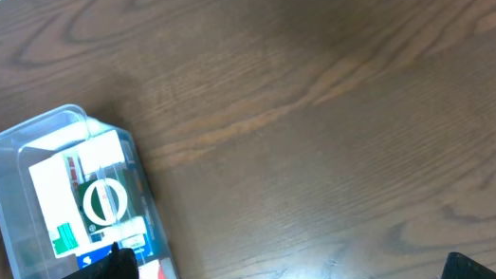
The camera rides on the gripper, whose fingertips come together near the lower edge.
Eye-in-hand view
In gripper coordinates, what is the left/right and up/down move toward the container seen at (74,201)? left: 10.5 inches, down: 5.1 inches
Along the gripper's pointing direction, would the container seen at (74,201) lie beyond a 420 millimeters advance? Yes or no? no
